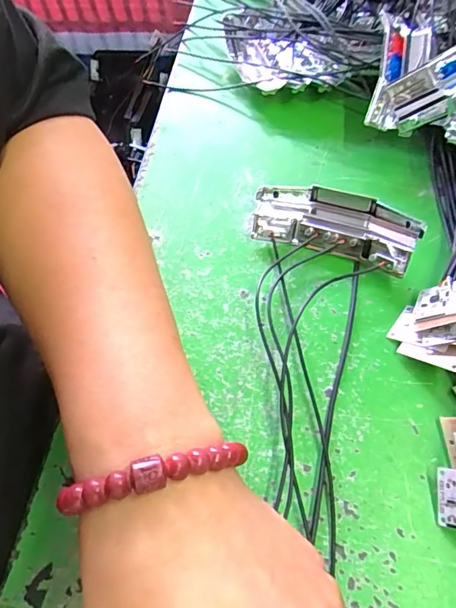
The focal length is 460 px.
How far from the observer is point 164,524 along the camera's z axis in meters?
0.136

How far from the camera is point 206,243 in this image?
0.988 ft

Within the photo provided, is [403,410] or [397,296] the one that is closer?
[403,410]

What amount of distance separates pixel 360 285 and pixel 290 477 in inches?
4.75

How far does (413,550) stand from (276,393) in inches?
3.67

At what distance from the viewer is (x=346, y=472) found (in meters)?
0.222

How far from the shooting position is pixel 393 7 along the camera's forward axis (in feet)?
1.120

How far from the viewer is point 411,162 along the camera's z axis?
0.325m

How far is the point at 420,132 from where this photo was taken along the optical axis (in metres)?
0.329

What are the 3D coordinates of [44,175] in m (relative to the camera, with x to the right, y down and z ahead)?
(-0.082, -0.057, 0.204)

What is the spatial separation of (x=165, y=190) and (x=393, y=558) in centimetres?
26.3

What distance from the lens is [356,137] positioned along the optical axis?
1.123ft

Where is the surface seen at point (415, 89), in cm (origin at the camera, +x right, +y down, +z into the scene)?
(12.1, -13.8, 29.7)

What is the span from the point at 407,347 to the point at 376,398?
0.110 ft

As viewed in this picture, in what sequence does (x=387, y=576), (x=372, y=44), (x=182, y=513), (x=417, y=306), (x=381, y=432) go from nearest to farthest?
(x=182, y=513), (x=387, y=576), (x=381, y=432), (x=417, y=306), (x=372, y=44)

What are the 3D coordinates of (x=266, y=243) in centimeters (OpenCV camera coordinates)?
(2.5, -3.8, 29.3)

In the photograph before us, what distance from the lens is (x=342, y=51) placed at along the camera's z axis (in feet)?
1.145

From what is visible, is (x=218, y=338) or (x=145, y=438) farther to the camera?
(x=218, y=338)

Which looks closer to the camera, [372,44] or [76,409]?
[76,409]

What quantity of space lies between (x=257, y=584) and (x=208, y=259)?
195mm

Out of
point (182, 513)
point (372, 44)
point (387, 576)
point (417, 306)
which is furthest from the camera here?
point (372, 44)

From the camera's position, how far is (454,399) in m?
0.237

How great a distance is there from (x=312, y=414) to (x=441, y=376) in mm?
72
